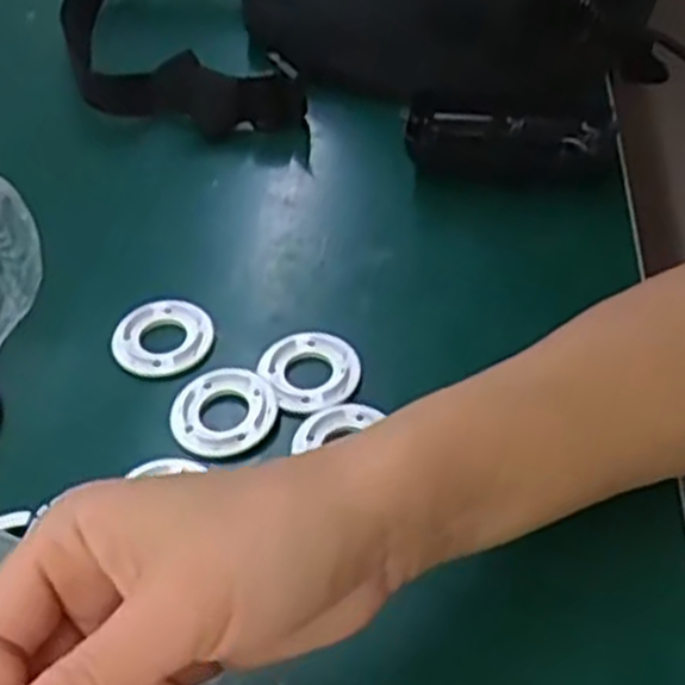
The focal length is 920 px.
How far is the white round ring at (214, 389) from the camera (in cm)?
39.0
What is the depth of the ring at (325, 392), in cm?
40.6
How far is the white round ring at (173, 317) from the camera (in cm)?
41.8
